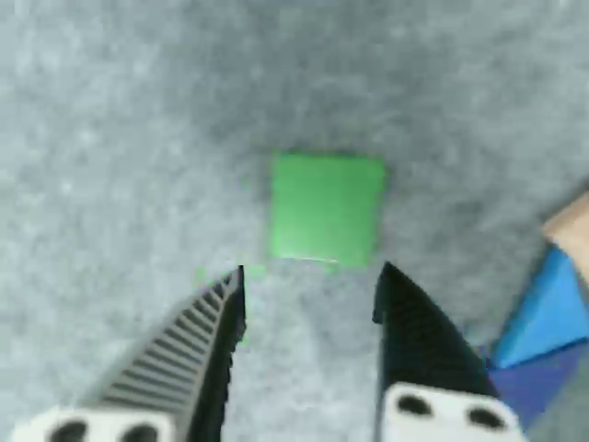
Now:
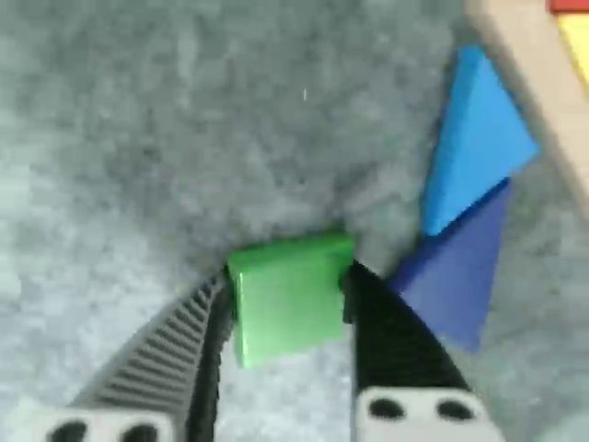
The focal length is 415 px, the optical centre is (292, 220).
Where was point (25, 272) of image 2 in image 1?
[250, 358]
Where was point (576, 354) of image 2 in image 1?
out of view
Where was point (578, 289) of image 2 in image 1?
out of view
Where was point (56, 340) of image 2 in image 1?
[251, 408]
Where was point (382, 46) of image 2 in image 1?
[478, 257]
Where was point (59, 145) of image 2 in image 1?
[293, 290]
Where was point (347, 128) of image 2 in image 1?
[455, 298]
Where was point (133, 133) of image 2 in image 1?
[332, 288]
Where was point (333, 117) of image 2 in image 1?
[447, 291]
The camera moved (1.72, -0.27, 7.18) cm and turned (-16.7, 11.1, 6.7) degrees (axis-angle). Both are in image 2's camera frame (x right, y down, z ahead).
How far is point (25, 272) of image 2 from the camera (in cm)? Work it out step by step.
Same point in image 1: (250, 358)
Lens distortion: small
Without the rotation = (250, 358) rotated by (16.7, -11.1, -6.7) degrees = (180, 243)
Parallax in x = 180 - 25 = 155 px
Pixels from centre = 180 - 292 = -112 px
Depth = (focal length * move right - pixels from centre * move ahead) / parallax = (415 * 1.72 - (-112) * 7.18) / 155 = (713.8 - (-804.16)) / 155 = 1517.96 / 155 = 9.8 cm
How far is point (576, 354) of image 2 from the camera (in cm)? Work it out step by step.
Same point in image 1: out of view, so can't triangulate
Depth by eye: about 16.0 cm
